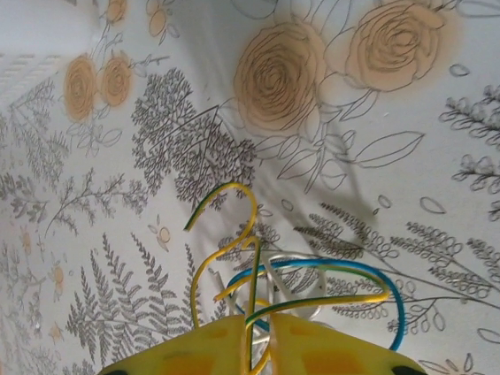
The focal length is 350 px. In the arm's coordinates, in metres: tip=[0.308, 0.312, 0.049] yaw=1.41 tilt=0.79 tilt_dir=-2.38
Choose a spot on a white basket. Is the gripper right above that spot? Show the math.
White basket: pixel (26, 32)
Going straight down, the gripper lands at: (313, 304)
Offset right in the image: about -0.123 m
Offset up in the image: about 0.116 m
Image right, in the arm's axes = (cos(yaw), sin(yaw)) = (cos(1.41), sin(1.41)) = (0.160, 0.987)
Image up, in the arm's axes = (-sin(yaw), cos(yaw)) = (-0.987, 0.160)
Move = offset right * image right + offset up * image up = -0.123 * (0.160, 0.987) + 0.116 * (-0.987, 0.160) = (-0.134, -0.103) m
Goal = tip + move = (0.308, 0.312) + (-0.134, -0.103) = (0.174, 0.209) m
Length of the move = sqrt((-0.134)^2 + (-0.103)^2) = 0.169 m
Lined up (within 0.02 m)? 0.169 >= 0.02, so no
